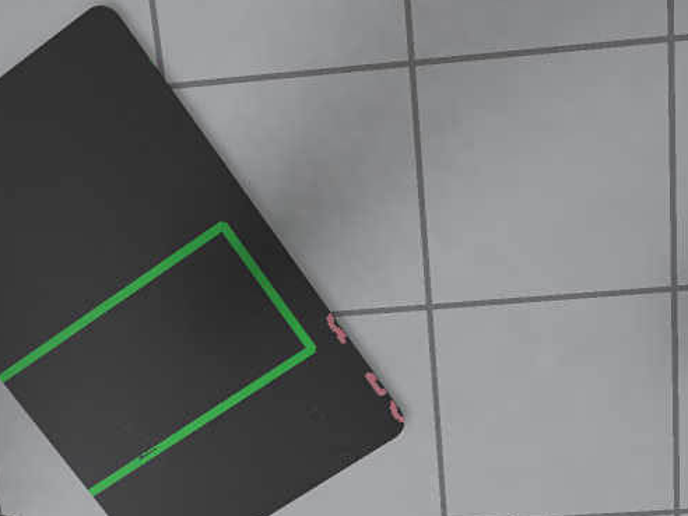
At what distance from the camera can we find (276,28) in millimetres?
131

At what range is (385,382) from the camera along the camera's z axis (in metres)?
0.14

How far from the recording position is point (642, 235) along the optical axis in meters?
0.14

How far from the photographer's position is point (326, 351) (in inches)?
5.55

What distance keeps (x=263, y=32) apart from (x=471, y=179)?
0.132 ft

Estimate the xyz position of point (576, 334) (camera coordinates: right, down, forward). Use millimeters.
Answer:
(38, 13, 140)

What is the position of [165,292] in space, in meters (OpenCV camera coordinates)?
(-0.030, 0.006, 0.140)

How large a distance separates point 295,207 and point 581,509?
72 millimetres

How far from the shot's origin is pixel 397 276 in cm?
13.9

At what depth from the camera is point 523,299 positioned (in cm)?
13.9

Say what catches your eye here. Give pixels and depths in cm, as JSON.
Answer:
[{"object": "card", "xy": [133, 295], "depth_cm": 14.0}]

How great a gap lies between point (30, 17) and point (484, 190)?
0.08 m

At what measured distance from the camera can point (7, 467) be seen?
0.487ft

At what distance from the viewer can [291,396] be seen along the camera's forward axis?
5.62 inches
